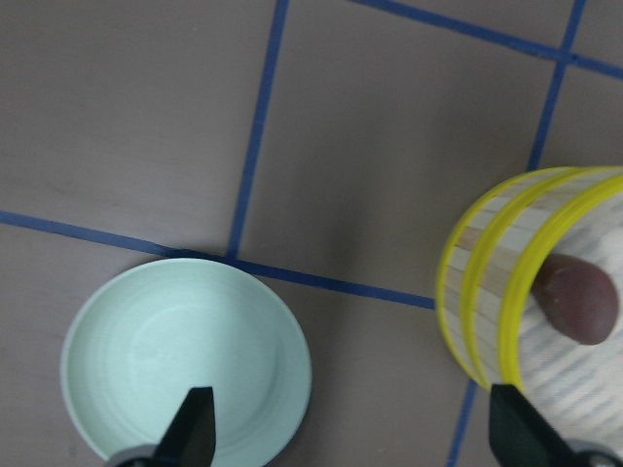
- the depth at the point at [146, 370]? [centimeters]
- 39 centimeters.
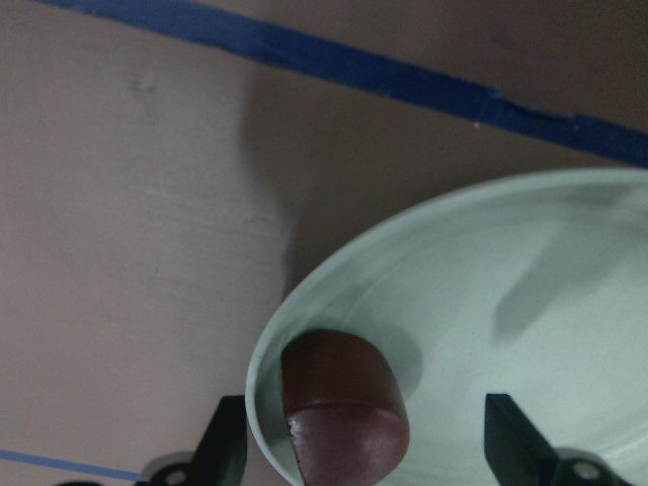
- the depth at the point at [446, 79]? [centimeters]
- 12 centimeters.
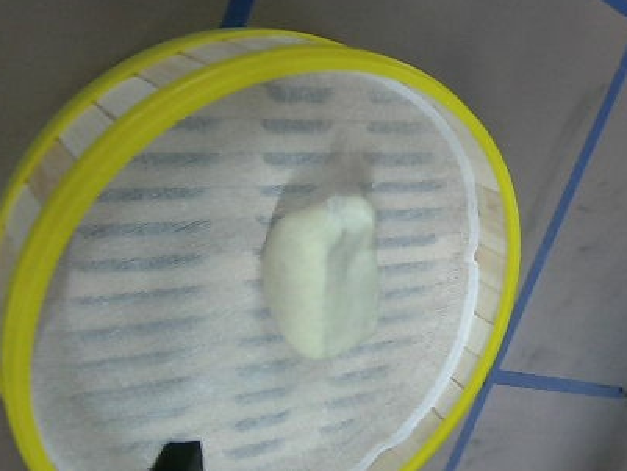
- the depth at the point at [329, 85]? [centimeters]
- 28 centimeters.
